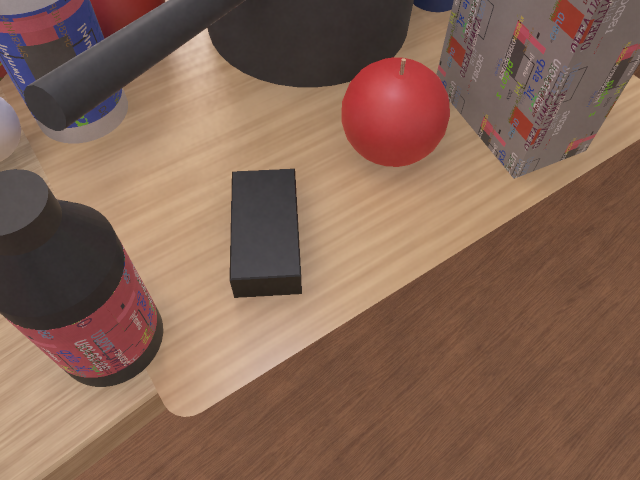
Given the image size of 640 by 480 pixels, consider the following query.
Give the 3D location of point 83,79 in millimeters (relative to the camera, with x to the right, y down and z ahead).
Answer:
(-103, -70, 239)

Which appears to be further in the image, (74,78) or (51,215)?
(74,78)

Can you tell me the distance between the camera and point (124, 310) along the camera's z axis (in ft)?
0.813

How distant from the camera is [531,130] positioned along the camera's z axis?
33.0cm

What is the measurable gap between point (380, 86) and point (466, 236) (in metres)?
0.105

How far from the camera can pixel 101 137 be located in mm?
381

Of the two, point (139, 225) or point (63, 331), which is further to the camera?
point (139, 225)

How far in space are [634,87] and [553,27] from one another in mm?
172

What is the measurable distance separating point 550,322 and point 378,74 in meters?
0.799

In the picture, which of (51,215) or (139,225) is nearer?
(51,215)

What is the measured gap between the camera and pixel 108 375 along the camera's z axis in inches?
10.85

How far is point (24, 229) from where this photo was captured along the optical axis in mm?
193

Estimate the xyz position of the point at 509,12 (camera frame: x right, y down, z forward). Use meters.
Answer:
(0.107, -0.129, 0.312)

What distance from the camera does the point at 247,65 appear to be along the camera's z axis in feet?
1.341

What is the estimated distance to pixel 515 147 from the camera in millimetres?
350

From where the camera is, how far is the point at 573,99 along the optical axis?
315 millimetres

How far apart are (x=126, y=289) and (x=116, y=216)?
0.115 m
